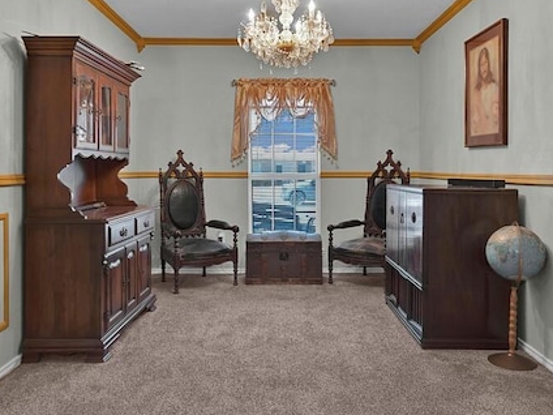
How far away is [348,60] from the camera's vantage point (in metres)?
6.68

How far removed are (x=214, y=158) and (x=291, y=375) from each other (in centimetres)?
389

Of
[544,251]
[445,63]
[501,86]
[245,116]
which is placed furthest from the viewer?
[245,116]

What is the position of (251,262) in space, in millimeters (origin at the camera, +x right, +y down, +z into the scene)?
(-284, 620, 6038)

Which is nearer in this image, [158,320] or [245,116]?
[158,320]

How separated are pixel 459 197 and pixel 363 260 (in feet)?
7.11

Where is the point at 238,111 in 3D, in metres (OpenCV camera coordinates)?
(-0.47, -1.17, 6.62)

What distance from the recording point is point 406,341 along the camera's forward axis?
3925 mm

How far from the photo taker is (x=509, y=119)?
4052mm

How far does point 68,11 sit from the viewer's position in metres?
4.34

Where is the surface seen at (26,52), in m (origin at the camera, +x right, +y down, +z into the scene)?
(-1.64, -1.02, 3.55)

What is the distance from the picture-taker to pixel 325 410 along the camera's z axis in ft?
8.99

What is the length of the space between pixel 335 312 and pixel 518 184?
1.87 meters

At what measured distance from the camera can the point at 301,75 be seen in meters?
6.66

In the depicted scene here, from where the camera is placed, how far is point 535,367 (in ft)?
11.1

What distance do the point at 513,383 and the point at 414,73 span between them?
14.7 ft

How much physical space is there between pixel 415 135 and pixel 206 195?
270cm

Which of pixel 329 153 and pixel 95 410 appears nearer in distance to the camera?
pixel 95 410

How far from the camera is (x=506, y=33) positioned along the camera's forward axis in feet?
13.3

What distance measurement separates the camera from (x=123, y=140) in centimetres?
471

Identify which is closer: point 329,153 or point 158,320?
point 158,320

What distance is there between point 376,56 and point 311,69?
32.5 inches

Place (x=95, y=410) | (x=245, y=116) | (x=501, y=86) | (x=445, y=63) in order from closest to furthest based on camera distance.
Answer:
(x=95, y=410) → (x=501, y=86) → (x=445, y=63) → (x=245, y=116)
